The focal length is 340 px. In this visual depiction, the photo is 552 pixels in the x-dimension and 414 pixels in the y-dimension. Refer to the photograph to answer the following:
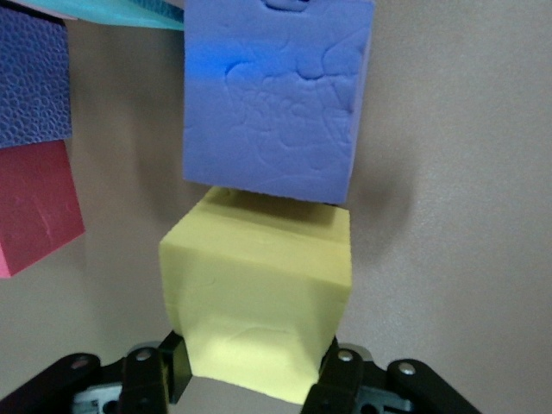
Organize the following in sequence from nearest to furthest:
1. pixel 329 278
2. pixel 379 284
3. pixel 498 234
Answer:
pixel 329 278 < pixel 498 234 < pixel 379 284

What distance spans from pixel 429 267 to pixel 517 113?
0.258 ft

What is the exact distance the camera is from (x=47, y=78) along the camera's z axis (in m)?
0.17

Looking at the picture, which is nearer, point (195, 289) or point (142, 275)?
point (195, 289)

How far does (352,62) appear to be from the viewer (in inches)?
3.79

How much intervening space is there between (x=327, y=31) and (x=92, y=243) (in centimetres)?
19.3

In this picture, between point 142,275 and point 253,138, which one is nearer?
point 253,138

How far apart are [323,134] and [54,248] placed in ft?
0.55

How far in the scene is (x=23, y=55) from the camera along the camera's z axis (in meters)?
0.15

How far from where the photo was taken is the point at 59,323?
0.800 feet

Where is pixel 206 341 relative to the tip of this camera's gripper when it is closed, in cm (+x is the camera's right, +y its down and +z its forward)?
(-1.5, -1.5, -4.5)

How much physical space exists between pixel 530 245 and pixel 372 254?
7.1cm

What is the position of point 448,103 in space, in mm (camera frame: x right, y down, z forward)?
(73, -46, 143)

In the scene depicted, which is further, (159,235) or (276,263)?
(159,235)

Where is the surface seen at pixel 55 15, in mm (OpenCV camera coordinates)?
(-110, -96, 163)

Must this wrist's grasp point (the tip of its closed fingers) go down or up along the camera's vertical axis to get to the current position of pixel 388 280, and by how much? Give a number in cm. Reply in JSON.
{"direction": "up", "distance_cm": 2.6}

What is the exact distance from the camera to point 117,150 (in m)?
0.19

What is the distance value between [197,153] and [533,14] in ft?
0.45

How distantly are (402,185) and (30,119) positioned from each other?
0.18 meters

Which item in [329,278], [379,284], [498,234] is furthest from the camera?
[379,284]

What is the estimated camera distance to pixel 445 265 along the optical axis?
0.537 feet

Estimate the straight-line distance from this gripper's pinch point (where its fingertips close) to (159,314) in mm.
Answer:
86

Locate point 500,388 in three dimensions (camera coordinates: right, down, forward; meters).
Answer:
(0.118, 0.094, 0.176)

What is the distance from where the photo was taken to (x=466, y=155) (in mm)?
147

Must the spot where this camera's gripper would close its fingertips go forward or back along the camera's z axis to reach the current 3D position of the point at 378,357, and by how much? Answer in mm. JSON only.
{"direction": "forward", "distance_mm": 24}

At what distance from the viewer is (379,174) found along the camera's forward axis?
15.9 centimetres

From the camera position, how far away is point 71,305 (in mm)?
235
